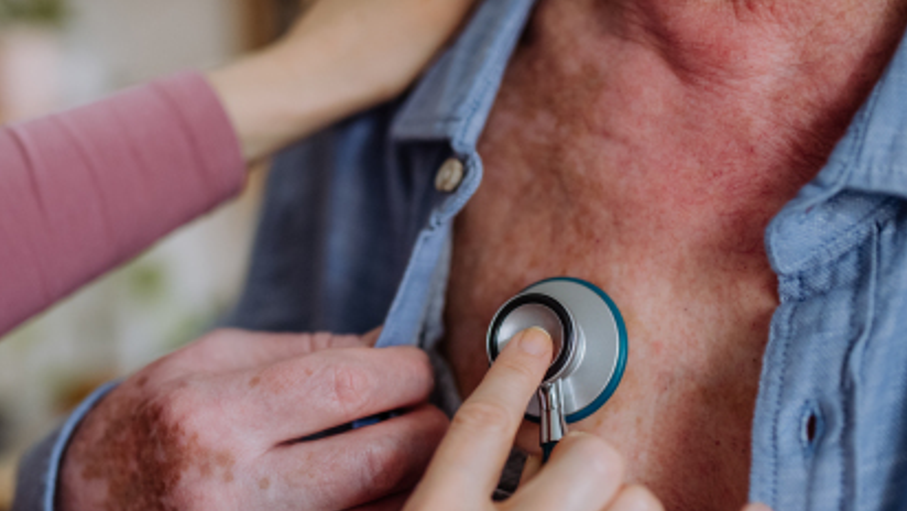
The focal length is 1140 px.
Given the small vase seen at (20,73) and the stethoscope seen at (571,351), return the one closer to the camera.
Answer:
stethoscope
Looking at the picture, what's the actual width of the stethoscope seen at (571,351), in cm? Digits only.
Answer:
5.1
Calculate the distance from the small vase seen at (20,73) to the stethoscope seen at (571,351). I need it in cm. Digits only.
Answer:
79.9
